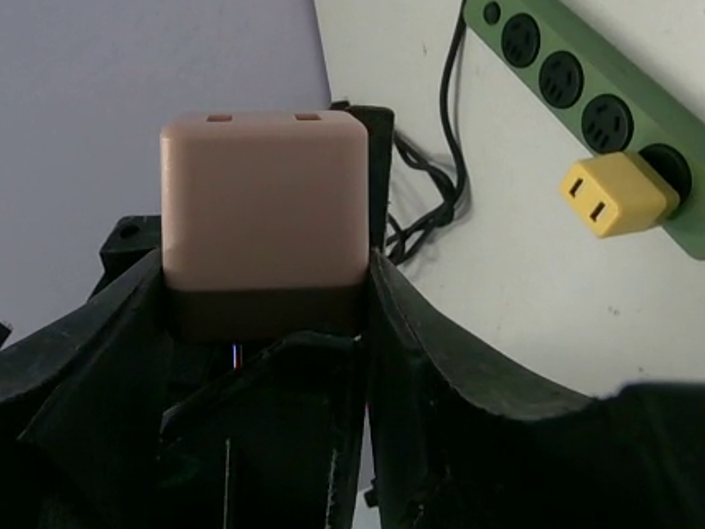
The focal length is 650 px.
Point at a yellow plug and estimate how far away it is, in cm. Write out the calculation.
Location: (616, 191)
Opposite edges: (583, 160), (650, 226)
Span in pixels = √((650 − 583)² + (226 − 160)²) = 94 px
Real span ≈ 4.8 cm
Distance = focal length × real span / span in pixels = 650 × 4.8 / 94 = 33.2 cm
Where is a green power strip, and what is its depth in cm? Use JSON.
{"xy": [592, 86], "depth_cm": 38.7}
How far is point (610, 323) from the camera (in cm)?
44.2
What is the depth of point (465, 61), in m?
0.546
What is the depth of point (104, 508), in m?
0.091
